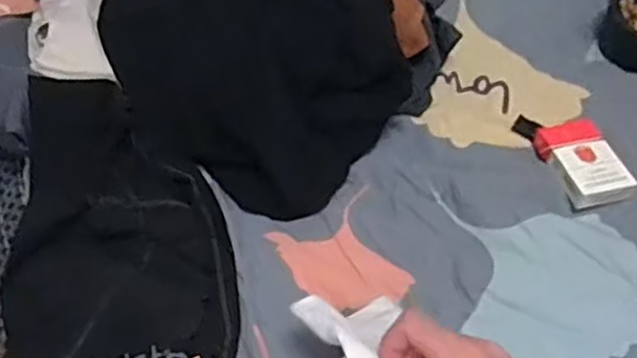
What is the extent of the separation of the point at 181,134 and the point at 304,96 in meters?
0.13

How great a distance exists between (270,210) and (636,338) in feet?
1.13

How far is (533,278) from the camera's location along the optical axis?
67.9cm

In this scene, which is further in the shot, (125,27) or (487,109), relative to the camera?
(487,109)

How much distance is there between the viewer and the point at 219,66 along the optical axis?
70.4cm

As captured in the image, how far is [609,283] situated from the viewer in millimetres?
678

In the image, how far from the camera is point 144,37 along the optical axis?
72.8 centimetres

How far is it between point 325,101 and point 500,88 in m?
0.25

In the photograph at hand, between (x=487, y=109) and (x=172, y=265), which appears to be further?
(x=487, y=109)

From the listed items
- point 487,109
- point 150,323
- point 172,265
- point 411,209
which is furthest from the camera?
point 487,109

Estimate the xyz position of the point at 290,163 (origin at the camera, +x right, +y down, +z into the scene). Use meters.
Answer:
(-0.028, -0.015, 0.710)

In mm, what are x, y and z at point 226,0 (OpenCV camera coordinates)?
(-95, -184, 723)

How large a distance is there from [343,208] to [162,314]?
0.22 metres

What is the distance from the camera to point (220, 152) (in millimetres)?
709

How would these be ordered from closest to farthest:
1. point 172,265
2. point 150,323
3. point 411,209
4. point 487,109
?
point 150,323
point 172,265
point 411,209
point 487,109

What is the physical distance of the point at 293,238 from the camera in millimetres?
709

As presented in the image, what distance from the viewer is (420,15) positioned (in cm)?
76.8

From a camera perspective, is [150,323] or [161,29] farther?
[161,29]

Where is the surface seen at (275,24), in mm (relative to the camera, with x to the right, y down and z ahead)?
(-43, -154, 701)

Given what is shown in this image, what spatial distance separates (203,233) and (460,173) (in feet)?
0.89

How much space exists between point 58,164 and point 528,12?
600 mm

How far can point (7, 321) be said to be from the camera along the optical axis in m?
0.64

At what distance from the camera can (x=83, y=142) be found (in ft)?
2.27
